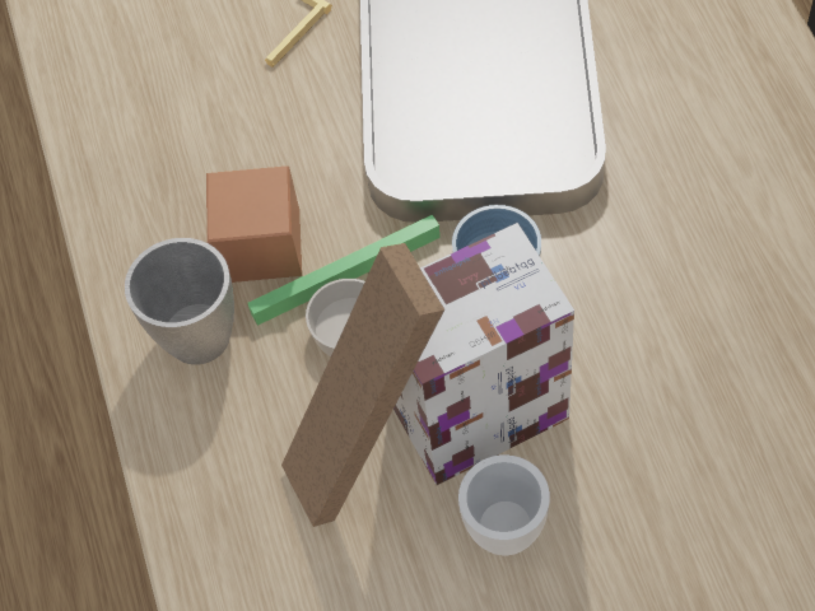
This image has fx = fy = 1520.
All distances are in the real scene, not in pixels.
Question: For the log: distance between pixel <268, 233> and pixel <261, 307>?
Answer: approximately 4.6 centimeters

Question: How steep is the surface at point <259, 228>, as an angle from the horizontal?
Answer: approximately 1°

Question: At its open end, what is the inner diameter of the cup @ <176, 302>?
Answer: approximately 5.3 centimeters

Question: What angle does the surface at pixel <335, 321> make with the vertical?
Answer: approximately 90°

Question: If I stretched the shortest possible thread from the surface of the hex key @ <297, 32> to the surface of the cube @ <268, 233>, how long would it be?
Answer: approximately 11.4 centimeters

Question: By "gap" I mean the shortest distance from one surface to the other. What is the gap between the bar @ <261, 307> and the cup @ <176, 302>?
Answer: approximately 1.1 centimeters

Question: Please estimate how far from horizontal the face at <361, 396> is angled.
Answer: approximately 65°

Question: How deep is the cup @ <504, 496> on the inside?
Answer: approximately 4.0 centimeters

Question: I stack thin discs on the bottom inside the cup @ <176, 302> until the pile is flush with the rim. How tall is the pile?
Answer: approximately 5.7 centimeters

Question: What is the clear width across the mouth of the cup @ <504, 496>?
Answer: approximately 4.0 centimeters

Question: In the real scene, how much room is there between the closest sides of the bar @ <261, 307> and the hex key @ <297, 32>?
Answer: approximately 16.3 centimeters

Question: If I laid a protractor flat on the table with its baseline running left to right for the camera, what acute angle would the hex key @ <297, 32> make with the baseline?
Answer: approximately 54°

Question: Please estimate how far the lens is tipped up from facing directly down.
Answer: approximately 30°

